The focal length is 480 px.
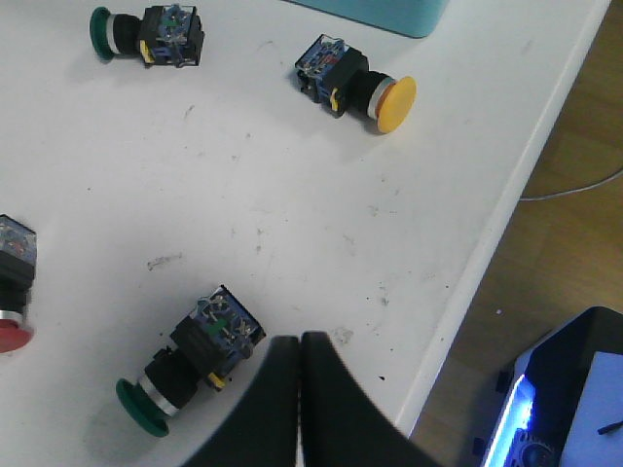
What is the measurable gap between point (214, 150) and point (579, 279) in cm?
96.3

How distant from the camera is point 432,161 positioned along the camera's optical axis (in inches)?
12.29

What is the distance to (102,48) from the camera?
1.174 ft

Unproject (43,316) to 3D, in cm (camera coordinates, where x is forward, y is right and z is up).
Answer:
(30.1, -16.8, -6.6)

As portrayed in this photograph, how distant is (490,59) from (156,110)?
0.799ft

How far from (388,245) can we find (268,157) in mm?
103

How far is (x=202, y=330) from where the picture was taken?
0.838 ft

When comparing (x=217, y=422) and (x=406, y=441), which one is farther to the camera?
(x=217, y=422)

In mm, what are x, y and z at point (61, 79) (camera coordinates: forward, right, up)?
(378, -196, 104)

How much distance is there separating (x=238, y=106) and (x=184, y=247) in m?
0.111

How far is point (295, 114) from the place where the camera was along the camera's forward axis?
0.339 m

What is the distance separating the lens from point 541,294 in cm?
102.9

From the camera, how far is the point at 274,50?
0.365 metres

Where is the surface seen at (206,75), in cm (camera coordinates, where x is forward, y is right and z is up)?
(36.2, -7.9, 10.4)

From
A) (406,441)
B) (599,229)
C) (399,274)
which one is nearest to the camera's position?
(406,441)

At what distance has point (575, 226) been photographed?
3.500 feet

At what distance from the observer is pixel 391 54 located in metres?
0.350

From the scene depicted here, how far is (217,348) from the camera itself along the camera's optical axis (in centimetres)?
25.1

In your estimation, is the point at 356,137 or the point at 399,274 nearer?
the point at 399,274

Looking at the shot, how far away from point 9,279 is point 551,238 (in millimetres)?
1054

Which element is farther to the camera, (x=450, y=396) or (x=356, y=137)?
(x=450, y=396)

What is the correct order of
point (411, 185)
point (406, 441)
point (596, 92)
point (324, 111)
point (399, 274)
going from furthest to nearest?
point (596, 92)
point (324, 111)
point (411, 185)
point (399, 274)
point (406, 441)

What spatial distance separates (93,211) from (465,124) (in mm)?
258
